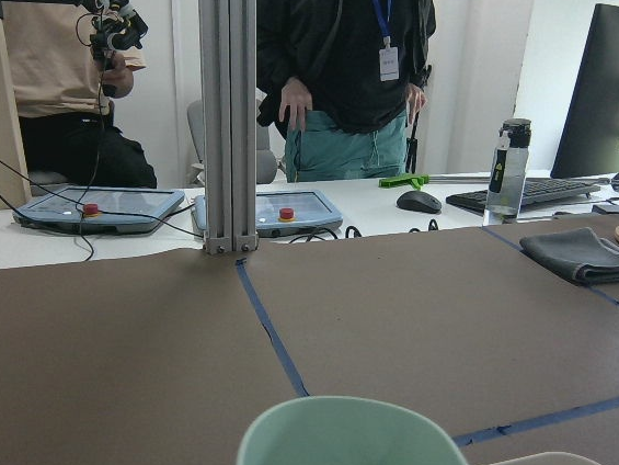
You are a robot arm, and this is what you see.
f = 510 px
Who's farther from the camera here, point (404, 20) or point (520, 81)?
Point (520, 81).

Give the depth of point (77, 302) relative to the camera. I need it in cm.
53.8 centimeters.

How far off is point (469, 196) from point (520, 81)? I need it in cm.
118.5 centimeters.

